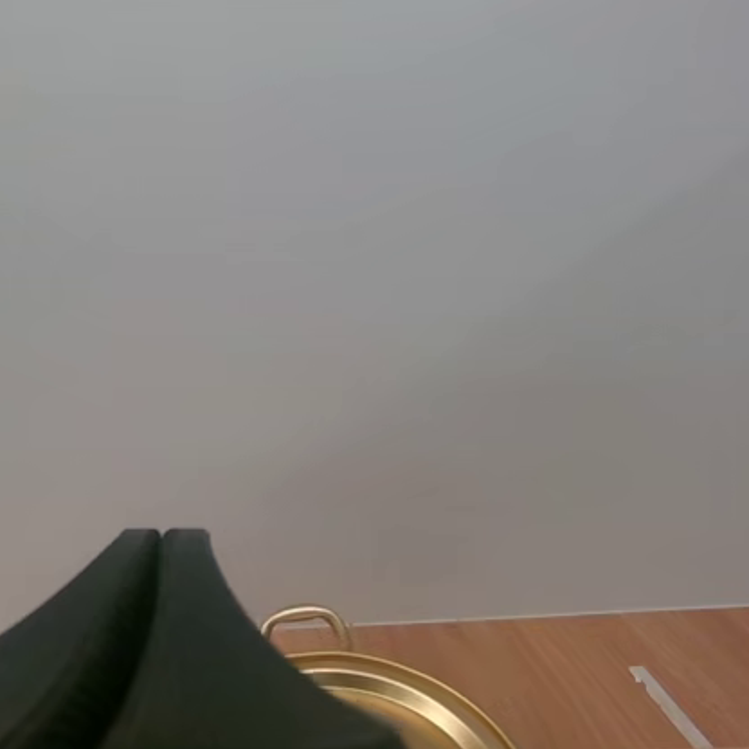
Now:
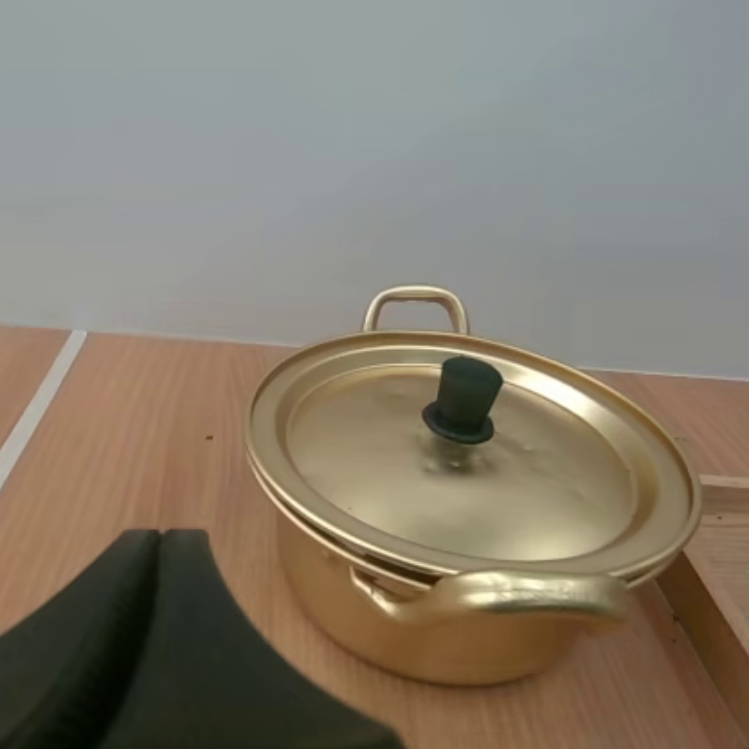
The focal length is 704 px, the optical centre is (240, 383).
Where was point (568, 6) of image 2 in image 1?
[392, 350]
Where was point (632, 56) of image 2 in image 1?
[451, 381]
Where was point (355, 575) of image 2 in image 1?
out of view
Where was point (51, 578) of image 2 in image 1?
out of view
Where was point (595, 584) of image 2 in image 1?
out of view
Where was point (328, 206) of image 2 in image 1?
[220, 513]
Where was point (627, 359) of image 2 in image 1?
[504, 608]
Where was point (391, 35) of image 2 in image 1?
[253, 381]
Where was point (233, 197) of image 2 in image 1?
[133, 514]
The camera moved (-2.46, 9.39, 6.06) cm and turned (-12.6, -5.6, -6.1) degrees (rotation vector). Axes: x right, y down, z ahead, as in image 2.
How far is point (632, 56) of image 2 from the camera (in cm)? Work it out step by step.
Same point in image 1: (451, 381)
Lens distortion: small
With the camera's turn undone = (451, 381) rotated by (12.6, 5.6, 6.1) degrees = (542, 249)
Shift in y = 249 − 56 = 193 px
Pixels from centre = 249 − 383 = -134 px
Depth = (focal length × move down − pixels from centre × move ahead) / shift = (704 × 9.39 − (-134) × 6.06) / 193 = (6610.56 − (-812.04)) / 193 = 7422.6 / 193 = 38.5 cm
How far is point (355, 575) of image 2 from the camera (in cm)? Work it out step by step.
Same point in image 1: out of view, so can't triangulate
Depth by eye ≈ 23.3 cm
